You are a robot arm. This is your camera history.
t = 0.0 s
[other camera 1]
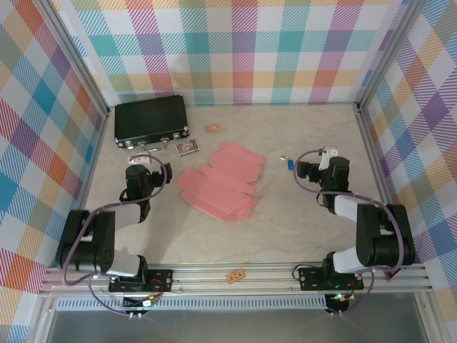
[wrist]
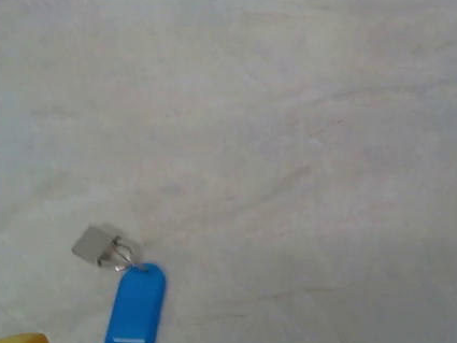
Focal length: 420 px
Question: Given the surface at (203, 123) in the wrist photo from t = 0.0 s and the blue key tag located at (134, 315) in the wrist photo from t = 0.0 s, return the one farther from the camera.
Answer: It's the surface at (203, 123) in the wrist photo from t = 0.0 s.

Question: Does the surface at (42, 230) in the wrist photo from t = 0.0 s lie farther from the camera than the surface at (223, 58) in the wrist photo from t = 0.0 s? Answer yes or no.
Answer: no

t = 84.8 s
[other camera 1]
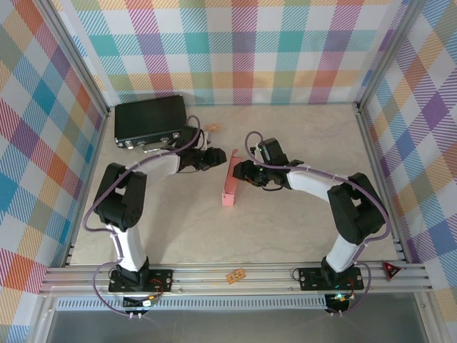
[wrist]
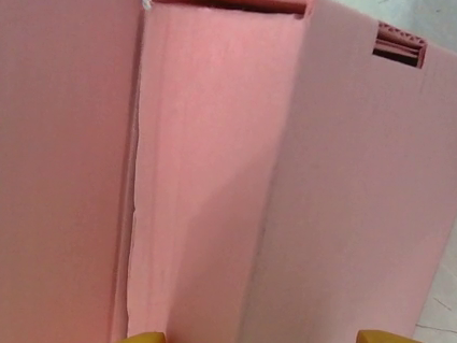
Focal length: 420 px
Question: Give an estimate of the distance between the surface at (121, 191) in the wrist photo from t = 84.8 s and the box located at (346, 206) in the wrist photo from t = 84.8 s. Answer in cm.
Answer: 4.9 cm or so.

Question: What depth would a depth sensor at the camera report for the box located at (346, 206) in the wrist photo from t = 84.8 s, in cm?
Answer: Somewhere near 7.9 cm.

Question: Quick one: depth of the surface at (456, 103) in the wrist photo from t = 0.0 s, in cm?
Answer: Approximately 23.5 cm.

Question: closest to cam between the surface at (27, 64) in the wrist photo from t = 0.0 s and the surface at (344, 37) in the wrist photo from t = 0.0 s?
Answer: The surface at (344, 37) in the wrist photo from t = 0.0 s is in front.

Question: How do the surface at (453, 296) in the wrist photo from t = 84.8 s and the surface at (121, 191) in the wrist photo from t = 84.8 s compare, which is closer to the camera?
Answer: Going with the surface at (121, 191) in the wrist photo from t = 84.8 s.

